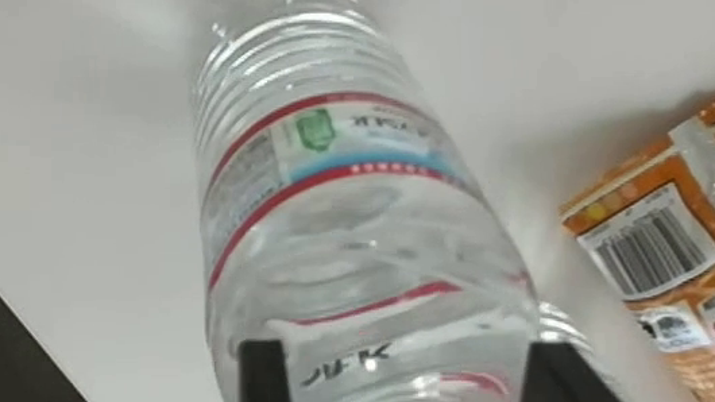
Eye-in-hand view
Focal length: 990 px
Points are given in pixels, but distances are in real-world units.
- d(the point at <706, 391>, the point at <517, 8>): 15 cm
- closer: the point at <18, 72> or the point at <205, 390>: The point at <18, 72>
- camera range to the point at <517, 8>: 32 cm
